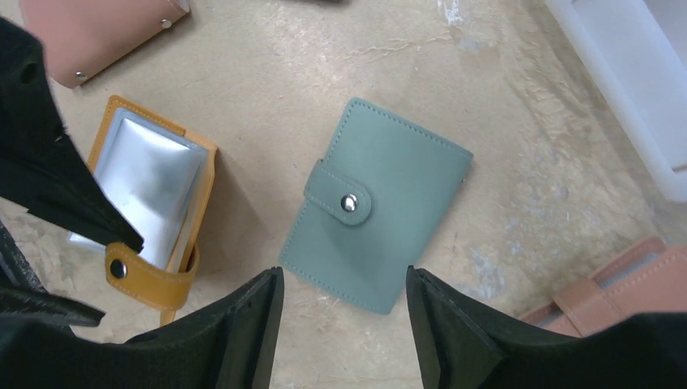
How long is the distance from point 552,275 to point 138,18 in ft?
0.975

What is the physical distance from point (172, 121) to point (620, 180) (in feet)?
0.919

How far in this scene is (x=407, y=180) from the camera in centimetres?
18.7

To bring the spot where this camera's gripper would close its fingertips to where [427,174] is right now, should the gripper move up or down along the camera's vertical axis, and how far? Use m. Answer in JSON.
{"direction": "up", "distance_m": 0.049}

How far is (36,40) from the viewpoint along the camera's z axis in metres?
0.110

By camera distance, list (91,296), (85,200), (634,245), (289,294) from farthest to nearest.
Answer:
(91,296), (289,294), (634,245), (85,200)

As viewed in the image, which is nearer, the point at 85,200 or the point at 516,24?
the point at 85,200

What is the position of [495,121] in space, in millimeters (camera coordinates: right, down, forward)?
(84, -45, 203)

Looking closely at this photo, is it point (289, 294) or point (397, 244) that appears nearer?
point (397, 244)

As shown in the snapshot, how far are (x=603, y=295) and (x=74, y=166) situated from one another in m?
0.253

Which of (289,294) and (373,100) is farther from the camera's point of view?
(289,294)

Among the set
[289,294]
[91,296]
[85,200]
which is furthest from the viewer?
[91,296]

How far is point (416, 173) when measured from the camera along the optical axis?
0.612ft

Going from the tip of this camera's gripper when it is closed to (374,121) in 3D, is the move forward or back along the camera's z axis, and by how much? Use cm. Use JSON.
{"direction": "forward", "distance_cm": 4.0}

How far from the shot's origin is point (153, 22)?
8.64 inches

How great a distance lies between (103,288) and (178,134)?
0.135 meters

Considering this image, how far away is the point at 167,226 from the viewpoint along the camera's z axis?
0.227 m

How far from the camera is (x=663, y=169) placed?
0.161m

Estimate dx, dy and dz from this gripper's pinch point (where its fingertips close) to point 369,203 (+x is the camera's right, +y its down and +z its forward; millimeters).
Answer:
(13, -34, 41)

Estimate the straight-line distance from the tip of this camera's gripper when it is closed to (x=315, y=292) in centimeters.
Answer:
9.1

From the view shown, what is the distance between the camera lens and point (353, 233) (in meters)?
0.194

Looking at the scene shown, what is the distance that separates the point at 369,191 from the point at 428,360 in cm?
9.8

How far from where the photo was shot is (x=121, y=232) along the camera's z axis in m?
0.175

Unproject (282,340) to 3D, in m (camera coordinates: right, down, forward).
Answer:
(-0.046, 0.097, 0.239)

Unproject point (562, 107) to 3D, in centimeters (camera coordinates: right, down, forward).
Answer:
(11.9, -5.1, 19.5)

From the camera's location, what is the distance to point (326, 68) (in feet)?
0.716

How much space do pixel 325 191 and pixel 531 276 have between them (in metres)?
0.131
